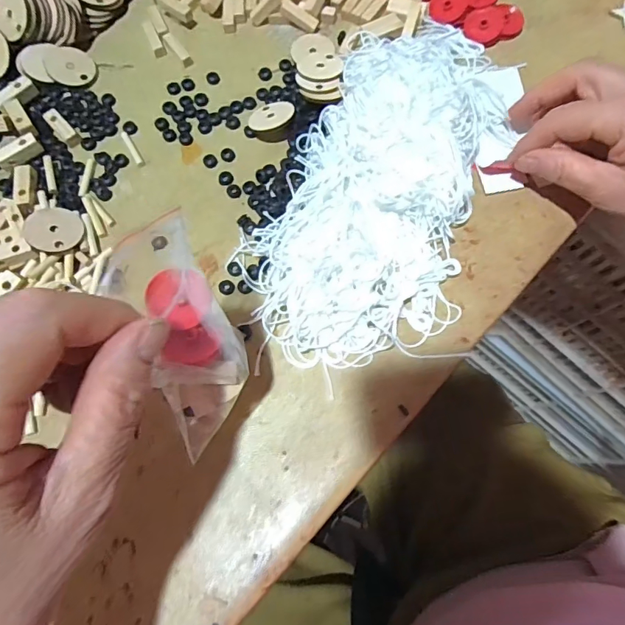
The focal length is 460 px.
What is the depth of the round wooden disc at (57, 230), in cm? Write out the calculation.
Edge pixels: (21, 230), (85, 230)
Real span ≈ 4.2 cm
Span in pixels = 85 - 21 = 64 px
Distance = focal length × real span / span in pixels = 460 × 4.2 / 64 = 30.2 cm
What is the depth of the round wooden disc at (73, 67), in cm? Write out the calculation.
Edge pixels: (44, 67), (97, 67)
Real span ≈ 4.0 cm
Span in pixels = 97 - 44 = 53 px
Distance = focal length × real span / span in pixels = 460 × 4.0 / 53 = 34.7 cm
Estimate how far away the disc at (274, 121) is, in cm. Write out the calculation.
Edge pixels: (248, 120), (292, 119)
Real span ≈ 3.3 cm
Span in pixels = √((292 - 248)² + (120 - 119)²) = 44 px
Distance = focal length × real span / span in pixels = 460 × 3.3 / 44 = 34.5 cm
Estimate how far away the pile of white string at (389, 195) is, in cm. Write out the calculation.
Edge pixels: (482, 45), (299, 367)
Real span ≈ 24.6 cm
Span in pixels = √((482 - 299)² + (367 - 45)²) = 370 px
Distance = focal length × real span / span in pixels = 460 × 24.6 / 370 = 30.6 cm
